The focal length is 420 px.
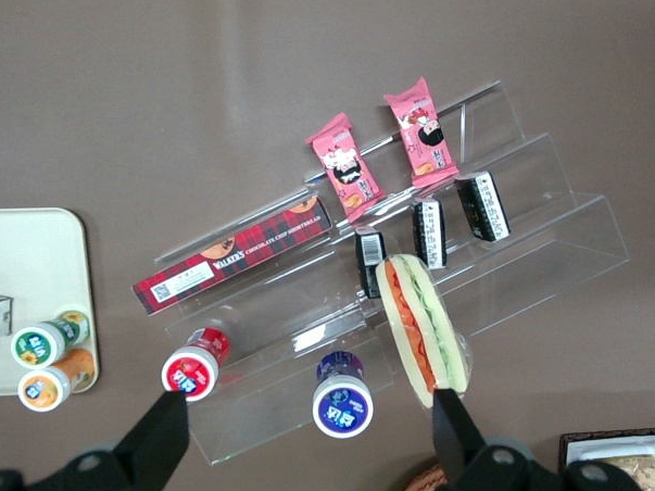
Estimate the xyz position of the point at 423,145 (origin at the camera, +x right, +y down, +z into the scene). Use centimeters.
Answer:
(11.6, -12.2, 50.6)

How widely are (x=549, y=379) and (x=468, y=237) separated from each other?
255 millimetres

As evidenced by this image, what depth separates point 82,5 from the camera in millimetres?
550

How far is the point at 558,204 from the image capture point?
1.905ft

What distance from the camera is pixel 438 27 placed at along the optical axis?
551 mm

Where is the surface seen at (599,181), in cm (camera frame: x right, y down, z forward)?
(38.4, -9.0, 57.6)

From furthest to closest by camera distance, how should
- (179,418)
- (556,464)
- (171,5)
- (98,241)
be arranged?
1. (556,464)
2. (98,241)
3. (171,5)
4. (179,418)

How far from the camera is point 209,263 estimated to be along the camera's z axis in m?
0.480

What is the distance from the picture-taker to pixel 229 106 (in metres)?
0.566

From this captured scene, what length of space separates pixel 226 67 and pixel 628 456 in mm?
786

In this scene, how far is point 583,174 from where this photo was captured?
57.4 centimetres

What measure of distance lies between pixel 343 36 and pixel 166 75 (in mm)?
240

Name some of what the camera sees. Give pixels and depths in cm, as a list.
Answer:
- sandwich [424,329]: 38.0 cm

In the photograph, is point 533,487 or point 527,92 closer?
point 533,487

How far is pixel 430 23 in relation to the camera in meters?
0.550

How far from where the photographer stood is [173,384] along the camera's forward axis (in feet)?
1.427

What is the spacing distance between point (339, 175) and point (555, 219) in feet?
1.041

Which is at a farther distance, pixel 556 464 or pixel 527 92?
pixel 556 464
